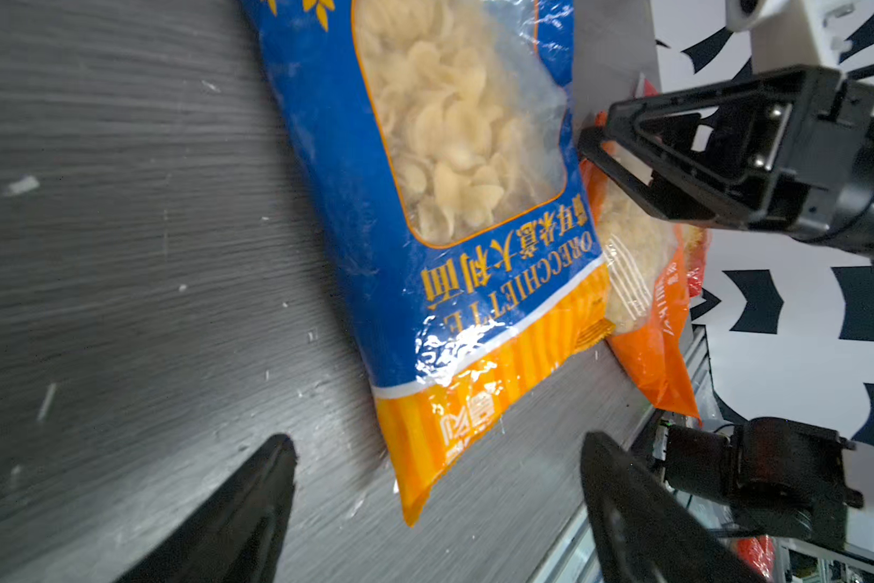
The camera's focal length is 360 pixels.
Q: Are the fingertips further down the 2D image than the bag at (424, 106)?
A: yes
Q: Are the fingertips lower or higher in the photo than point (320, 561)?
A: higher
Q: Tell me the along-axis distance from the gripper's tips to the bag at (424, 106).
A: 104 mm
